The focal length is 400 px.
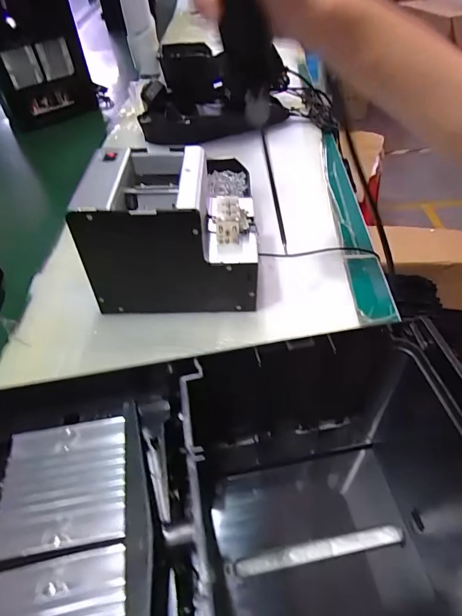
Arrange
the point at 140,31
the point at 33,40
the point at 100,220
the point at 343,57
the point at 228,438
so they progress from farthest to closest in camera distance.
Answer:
the point at 140,31
the point at 33,40
the point at 100,220
the point at 228,438
the point at 343,57

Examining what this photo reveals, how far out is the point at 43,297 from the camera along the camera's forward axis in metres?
0.482

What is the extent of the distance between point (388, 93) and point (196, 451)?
282 mm

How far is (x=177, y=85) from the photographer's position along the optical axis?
0.976 metres

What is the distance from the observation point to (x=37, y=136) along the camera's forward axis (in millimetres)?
944

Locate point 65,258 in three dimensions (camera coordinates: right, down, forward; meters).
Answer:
(-0.211, -0.063, 0.511)

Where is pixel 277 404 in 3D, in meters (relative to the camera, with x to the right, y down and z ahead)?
(0.040, 0.084, 0.350)

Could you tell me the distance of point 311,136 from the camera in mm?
787

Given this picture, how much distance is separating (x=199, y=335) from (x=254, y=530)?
0.200 m

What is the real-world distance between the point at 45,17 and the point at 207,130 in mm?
457

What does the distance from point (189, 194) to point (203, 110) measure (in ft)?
1.427

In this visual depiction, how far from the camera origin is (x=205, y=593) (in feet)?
0.566

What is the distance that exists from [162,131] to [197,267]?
1.604 ft

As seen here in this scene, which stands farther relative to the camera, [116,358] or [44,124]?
[44,124]

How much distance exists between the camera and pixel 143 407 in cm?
27.7

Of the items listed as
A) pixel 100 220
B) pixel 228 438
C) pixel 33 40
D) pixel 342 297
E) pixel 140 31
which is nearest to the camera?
pixel 228 438

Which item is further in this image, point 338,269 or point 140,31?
point 140,31

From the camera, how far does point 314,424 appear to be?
346mm

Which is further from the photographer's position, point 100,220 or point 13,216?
point 13,216

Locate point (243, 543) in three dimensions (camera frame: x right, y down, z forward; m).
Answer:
(0.009, 0.174, 0.296)

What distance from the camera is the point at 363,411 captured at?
13.64 inches

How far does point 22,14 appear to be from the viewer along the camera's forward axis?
83.8 centimetres

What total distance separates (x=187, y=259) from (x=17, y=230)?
0.771m
